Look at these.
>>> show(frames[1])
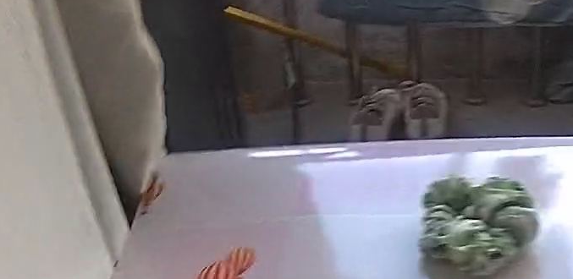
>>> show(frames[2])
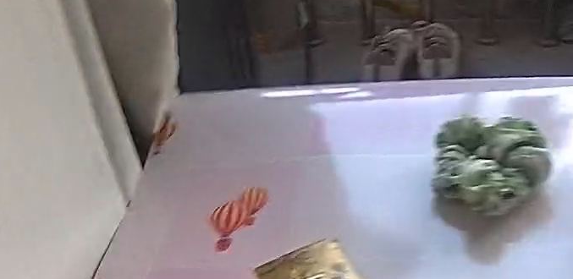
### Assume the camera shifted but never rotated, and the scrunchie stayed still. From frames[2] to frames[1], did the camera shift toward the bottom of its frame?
no

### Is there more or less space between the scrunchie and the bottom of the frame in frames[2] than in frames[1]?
more

